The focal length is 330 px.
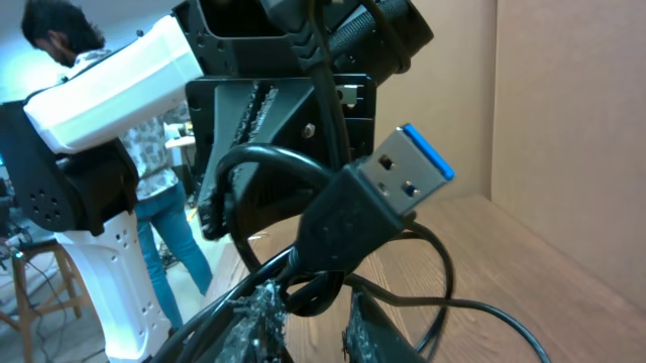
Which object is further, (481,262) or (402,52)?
(481,262)

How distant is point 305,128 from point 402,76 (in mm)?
774

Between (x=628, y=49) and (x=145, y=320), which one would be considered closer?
(x=145, y=320)

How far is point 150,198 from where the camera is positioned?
4.689 feet

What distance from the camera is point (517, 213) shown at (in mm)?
830

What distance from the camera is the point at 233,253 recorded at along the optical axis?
945mm

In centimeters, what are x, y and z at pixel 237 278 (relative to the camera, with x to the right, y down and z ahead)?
(-20.8, 24.8, 82.0)

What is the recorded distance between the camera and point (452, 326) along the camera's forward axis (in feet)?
1.875

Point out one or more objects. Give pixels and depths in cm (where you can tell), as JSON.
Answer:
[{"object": "blue-tipped USB plug", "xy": [405, 176]}, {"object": "cardboard wall", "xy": [565, 120], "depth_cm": 62.1}]

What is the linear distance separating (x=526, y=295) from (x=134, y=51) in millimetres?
709

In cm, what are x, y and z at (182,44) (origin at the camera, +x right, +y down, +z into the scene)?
(-10.0, -9.8, 23.5)

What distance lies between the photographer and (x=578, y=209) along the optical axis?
0.628 m

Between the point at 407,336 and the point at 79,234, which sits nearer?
the point at 79,234

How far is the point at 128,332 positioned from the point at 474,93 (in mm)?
902

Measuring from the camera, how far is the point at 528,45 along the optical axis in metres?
0.686

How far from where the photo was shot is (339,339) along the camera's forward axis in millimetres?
589

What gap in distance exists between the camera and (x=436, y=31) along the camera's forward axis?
808mm

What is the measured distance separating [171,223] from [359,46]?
155.9 cm
